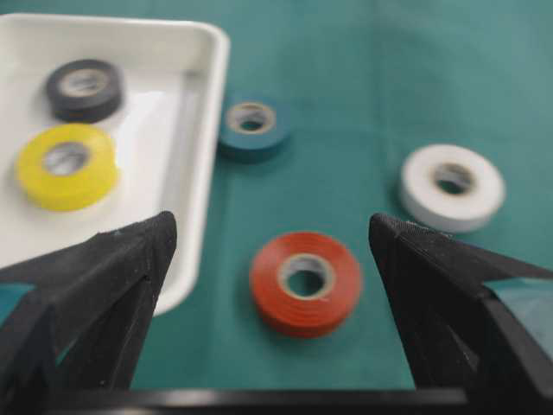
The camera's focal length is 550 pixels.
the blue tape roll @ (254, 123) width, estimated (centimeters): 6
